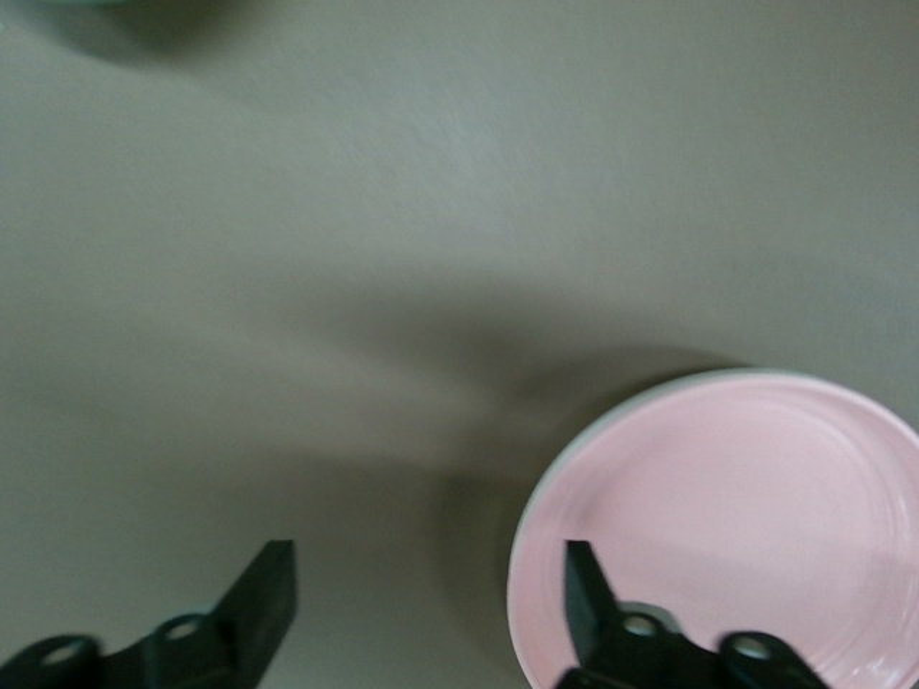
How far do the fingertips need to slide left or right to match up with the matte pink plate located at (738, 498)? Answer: right: 13.9 cm
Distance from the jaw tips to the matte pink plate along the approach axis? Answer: 9.5 cm
